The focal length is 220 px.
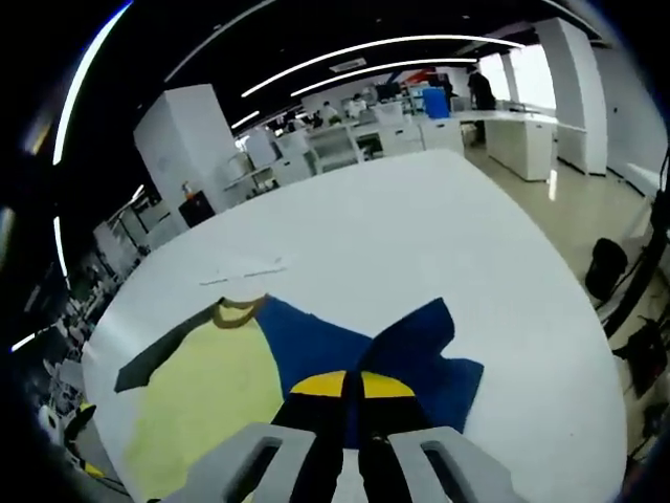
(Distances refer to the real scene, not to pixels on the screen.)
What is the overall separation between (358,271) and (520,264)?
240mm

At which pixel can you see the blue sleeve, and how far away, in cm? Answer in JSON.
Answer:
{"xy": [419, 362], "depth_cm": 14.5}

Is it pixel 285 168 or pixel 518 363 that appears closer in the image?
pixel 518 363

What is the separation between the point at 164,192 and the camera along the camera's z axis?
238.1cm

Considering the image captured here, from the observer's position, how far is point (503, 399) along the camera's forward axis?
0.136 m

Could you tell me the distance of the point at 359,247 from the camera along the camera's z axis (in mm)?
375

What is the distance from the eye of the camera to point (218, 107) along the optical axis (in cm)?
241.5

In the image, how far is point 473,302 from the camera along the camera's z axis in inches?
8.94

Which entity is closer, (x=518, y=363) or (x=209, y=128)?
(x=518, y=363)

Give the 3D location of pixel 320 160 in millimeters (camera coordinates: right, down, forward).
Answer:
(-264, -1097, 2044)

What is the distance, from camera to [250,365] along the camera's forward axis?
0.788 feet

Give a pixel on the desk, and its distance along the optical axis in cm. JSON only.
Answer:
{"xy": [419, 231], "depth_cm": 35.8}

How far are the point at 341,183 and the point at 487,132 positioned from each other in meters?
3.031

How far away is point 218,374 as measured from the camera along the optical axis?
0.240m

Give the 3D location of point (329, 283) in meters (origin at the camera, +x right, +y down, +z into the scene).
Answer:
(-0.026, 0.021, 0.331)

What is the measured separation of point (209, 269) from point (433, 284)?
0.549 metres

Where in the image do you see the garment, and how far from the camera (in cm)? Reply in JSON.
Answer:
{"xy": [225, 394], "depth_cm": 21.3}

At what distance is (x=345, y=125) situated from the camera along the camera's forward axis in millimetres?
1775

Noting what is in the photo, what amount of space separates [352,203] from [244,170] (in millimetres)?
2402
